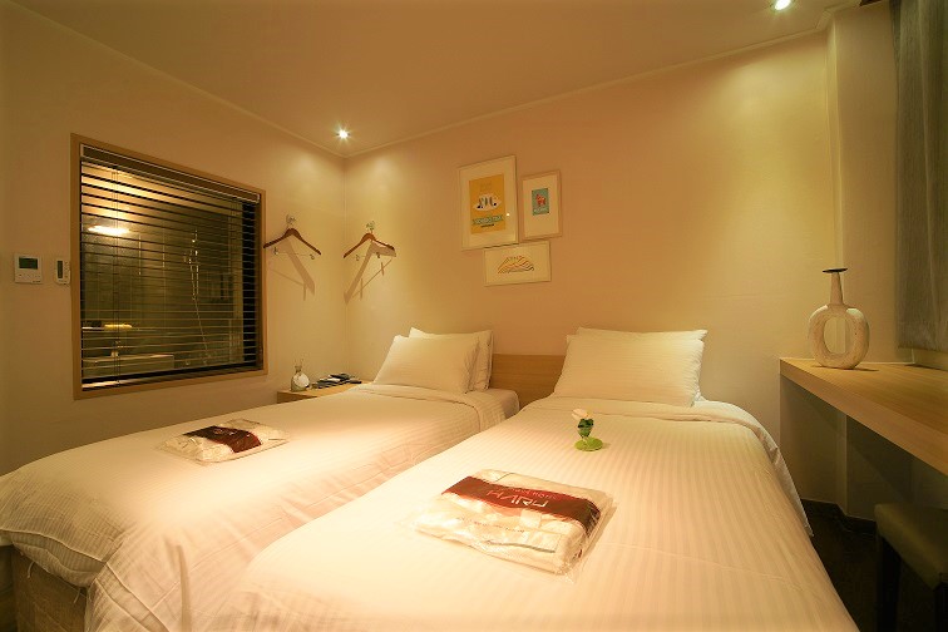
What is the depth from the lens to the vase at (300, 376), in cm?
277.8
